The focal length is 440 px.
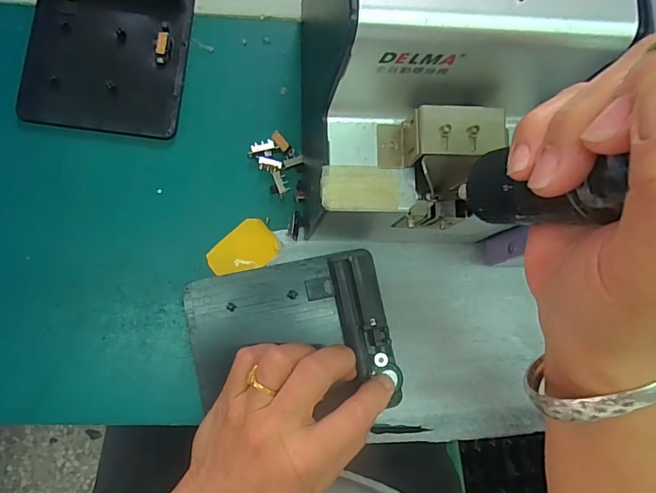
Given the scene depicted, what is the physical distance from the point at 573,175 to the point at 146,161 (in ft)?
0.84

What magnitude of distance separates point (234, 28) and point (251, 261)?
0.18m

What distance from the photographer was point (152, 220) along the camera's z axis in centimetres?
30.0

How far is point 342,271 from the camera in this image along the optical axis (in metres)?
0.30

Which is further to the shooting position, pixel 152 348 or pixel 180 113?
pixel 180 113

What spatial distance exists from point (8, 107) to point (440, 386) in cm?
35.9

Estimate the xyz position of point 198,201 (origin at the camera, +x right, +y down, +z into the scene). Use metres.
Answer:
(-0.093, -0.031, 0.307)

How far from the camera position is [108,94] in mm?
306

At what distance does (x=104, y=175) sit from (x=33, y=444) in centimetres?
89.9

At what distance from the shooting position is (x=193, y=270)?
29.8 centimetres

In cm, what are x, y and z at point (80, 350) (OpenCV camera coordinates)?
(-17.0, 7.1, 27.7)

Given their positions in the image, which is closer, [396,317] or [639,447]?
[639,447]

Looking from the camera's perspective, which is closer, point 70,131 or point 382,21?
point 382,21

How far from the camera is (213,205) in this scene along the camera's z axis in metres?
0.31

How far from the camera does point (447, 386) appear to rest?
1.024 feet

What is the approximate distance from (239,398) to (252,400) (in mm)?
11

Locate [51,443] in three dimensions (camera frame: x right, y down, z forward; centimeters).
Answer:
(-61.6, 43.9, 87.2)

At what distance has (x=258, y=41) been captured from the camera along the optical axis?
343 millimetres

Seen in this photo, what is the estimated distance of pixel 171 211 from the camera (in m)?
0.30

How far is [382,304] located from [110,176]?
212mm

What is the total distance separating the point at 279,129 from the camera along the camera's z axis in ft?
1.07
